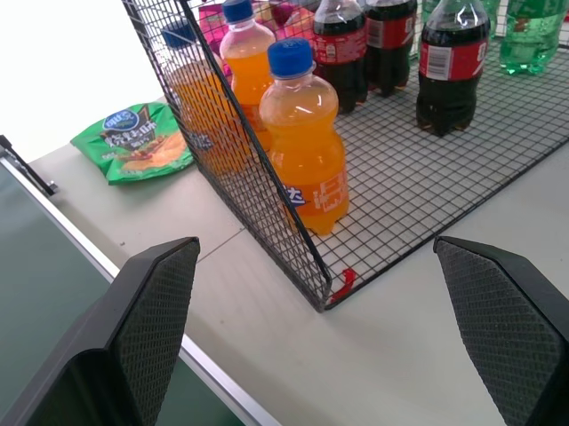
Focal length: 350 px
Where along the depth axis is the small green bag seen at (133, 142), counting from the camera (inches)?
19.2 inches.
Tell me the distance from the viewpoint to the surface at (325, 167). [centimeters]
26.9 centimeters.
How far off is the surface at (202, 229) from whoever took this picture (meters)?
0.361 meters.
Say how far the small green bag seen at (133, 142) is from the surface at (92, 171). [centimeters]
6.9 centimeters.
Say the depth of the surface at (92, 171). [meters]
0.479 meters.
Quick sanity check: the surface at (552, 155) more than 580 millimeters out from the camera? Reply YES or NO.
NO.
